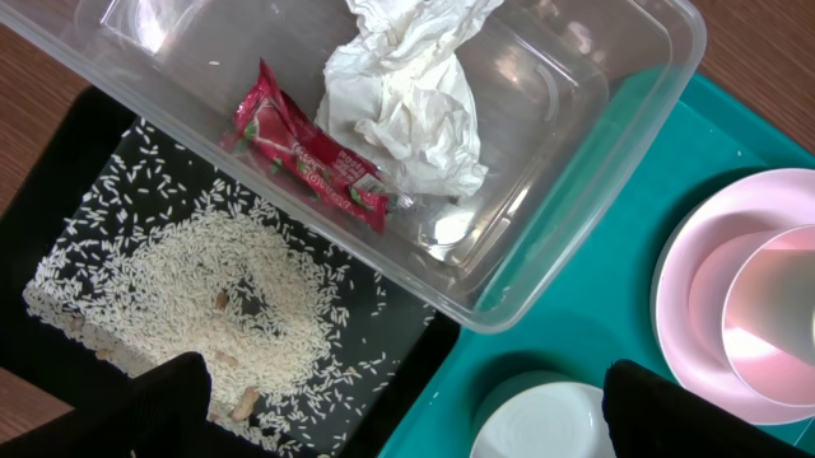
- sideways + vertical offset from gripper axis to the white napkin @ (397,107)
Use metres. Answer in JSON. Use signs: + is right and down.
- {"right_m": -0.01, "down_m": -0.03}
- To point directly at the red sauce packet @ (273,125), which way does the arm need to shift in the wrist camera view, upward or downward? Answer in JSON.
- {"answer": "up"}
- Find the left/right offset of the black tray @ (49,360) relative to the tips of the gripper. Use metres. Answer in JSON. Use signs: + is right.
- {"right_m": -0.25}
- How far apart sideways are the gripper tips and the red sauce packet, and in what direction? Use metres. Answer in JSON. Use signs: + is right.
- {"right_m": -0.08}
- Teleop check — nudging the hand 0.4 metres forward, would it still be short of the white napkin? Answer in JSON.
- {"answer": false}
